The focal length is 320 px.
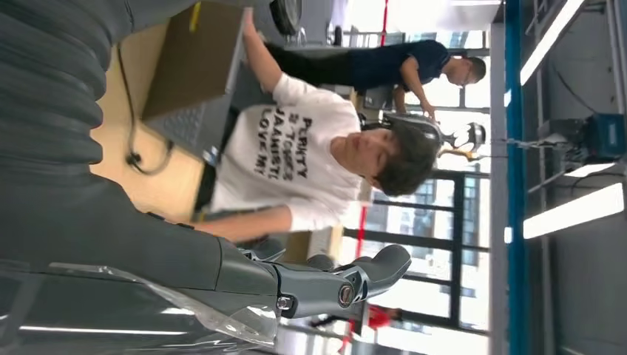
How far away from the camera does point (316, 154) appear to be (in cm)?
90.0
